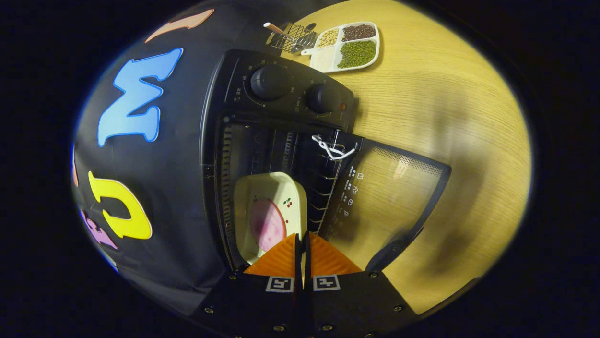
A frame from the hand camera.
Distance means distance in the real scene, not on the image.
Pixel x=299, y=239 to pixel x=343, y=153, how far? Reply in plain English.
Straight line: 107 millimetres.
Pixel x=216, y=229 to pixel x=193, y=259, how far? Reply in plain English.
Straight line: 631 millimetres.
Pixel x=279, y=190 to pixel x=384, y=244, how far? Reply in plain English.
Straight line: 145 millimetres.
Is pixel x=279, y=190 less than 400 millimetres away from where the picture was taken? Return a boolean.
true
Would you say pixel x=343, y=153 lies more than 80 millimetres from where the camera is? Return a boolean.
true
